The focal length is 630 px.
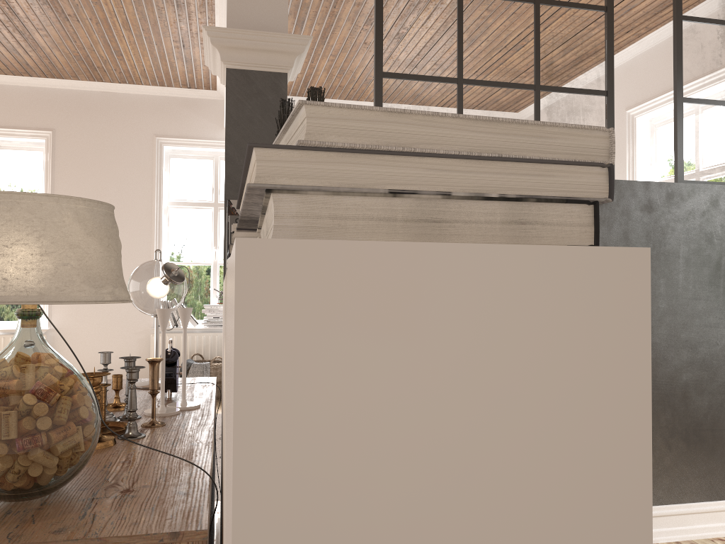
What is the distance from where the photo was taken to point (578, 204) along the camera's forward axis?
0.36 m

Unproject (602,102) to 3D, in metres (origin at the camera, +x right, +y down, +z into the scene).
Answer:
(1.07, -0.75, 2.78)

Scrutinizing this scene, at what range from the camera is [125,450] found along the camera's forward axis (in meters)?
1.18

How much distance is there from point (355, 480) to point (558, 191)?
196mm

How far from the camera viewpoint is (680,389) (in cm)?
271

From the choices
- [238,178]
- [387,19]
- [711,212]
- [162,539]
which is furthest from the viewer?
[711,212]

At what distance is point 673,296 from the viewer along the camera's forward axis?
2716 millimetres

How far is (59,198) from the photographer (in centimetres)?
86

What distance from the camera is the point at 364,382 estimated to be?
313 mm

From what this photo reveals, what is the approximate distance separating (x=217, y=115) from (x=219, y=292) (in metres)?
1.82

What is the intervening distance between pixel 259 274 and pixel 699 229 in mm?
2896

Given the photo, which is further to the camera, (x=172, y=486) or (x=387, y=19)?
(x=387, y=19)

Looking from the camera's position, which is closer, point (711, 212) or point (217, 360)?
point (711, 212)

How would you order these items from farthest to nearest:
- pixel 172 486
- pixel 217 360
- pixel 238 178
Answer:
pixel 217 360 > pixel 238 178 > pixel 172 486

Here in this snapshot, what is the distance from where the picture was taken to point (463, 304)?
0.33 meters

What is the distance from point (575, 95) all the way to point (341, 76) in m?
3.60

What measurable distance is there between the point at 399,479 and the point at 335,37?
16.9ft

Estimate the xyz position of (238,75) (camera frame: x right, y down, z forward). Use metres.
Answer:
(-0.46, -0.73, 2.33)

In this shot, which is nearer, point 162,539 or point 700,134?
point 162,539

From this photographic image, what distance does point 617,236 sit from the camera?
267cm

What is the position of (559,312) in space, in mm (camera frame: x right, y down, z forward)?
(106, 22, 337)

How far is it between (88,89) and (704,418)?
5.99 meters

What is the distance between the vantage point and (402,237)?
34 centimetres
